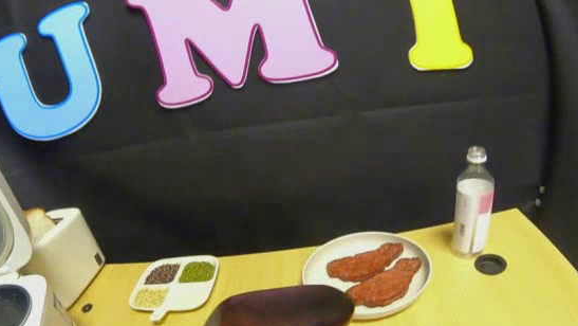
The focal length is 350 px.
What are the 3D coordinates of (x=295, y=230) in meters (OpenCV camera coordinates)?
(0.017, 0.163, 0.719)

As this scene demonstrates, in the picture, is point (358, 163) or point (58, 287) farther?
point (358, 163)

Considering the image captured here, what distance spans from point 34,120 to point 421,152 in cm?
83.7

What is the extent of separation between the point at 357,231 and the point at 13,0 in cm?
97.7

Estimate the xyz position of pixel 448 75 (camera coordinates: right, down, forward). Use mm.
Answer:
(348, -211, 644)

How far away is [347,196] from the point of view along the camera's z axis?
2.307 ft

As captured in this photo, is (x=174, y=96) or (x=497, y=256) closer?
(x=497, y=256)

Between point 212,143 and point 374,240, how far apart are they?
0.367m

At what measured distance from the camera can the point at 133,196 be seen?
667 mm

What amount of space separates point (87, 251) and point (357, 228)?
0.585 m

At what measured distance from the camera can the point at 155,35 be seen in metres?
0.568

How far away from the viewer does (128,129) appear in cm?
62.1

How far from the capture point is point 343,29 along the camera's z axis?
601 mm

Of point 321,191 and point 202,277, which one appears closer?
point 202,277

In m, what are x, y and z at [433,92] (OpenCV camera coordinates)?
(0.309, -0.167, 0.652)

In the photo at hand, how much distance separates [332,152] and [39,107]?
2.060 ft

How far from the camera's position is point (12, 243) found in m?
0.332

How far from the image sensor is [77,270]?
1.747ft

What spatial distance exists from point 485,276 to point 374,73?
0.453 metres

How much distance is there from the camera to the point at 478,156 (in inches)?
17.66

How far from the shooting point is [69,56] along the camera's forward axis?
549 millimetres
